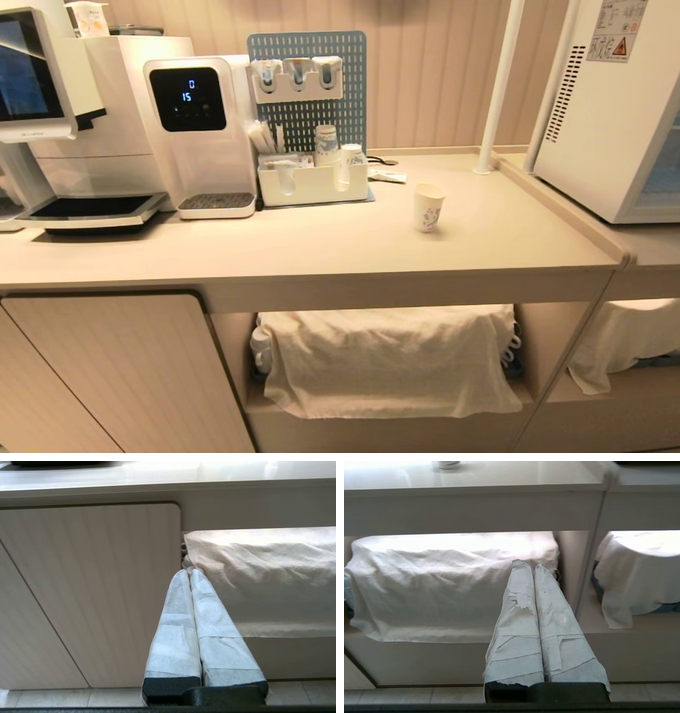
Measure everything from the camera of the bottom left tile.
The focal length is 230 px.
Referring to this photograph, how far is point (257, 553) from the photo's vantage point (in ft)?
2.595

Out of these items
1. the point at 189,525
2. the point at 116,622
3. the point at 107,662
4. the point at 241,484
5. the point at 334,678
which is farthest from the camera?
the point at 334,678

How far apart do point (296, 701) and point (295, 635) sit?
403mm

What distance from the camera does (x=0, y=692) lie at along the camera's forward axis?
1.093 meters

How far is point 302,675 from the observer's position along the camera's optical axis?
101.9 cm

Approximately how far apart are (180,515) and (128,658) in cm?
60.7

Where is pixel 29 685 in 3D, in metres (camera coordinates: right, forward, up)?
(-0.644, 1.054, -0.458)

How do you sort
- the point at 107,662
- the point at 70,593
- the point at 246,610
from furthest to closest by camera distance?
the point at 107,662 > the point at 246,610 > the point at 70,593

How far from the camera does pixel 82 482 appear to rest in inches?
18.64

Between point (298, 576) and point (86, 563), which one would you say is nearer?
point (86, 563)

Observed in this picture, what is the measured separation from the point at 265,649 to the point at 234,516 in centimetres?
57.9

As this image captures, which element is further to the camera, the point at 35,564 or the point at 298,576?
the point at 298,576

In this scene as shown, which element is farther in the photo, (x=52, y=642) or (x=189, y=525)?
(x=52, y=642)

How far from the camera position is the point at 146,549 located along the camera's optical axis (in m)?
0.541

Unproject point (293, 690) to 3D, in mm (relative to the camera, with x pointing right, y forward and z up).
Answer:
(573, 1026, -475)

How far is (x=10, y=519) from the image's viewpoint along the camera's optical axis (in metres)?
0.489

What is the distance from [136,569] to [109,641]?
34.0cm

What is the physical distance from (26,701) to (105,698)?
0.373 m

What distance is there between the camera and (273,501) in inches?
18.86

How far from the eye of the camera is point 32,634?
0.774 metres

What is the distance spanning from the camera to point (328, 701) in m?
0.978

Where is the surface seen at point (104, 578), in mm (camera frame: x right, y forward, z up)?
(-165, 601, 24)

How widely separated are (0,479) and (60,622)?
415 mm
